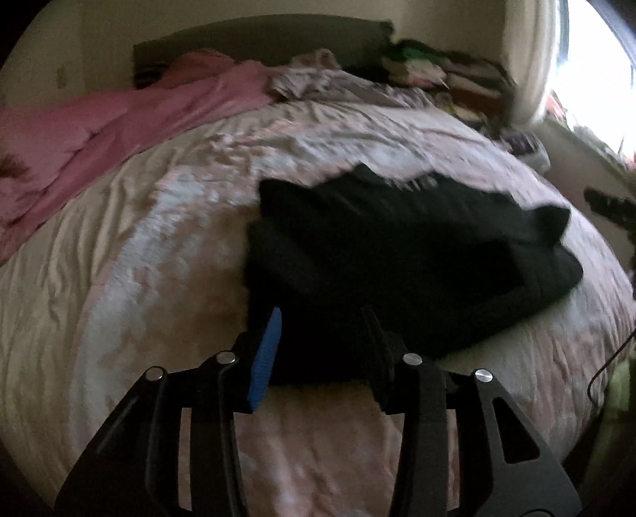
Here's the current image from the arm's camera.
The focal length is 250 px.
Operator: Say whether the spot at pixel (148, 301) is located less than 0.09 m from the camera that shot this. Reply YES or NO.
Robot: NO
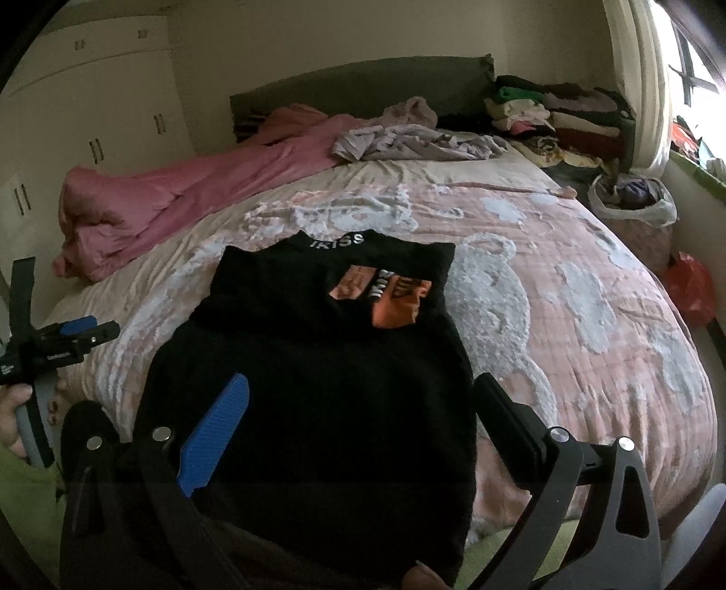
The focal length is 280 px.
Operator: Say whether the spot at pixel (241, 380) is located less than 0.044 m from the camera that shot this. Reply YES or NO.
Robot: NO
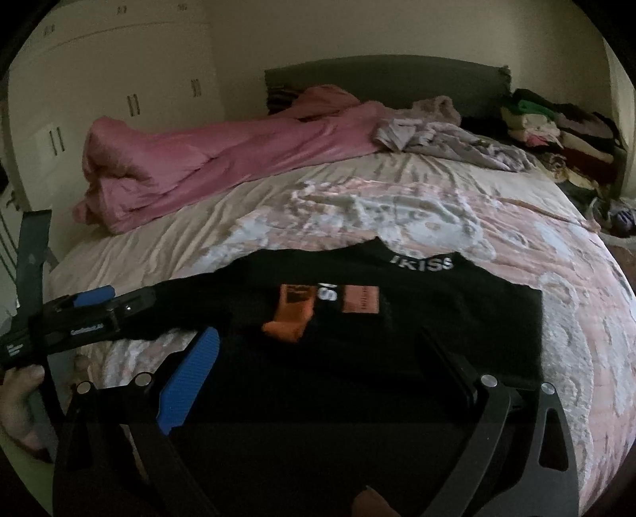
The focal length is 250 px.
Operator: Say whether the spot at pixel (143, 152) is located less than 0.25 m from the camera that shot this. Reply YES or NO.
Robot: NO
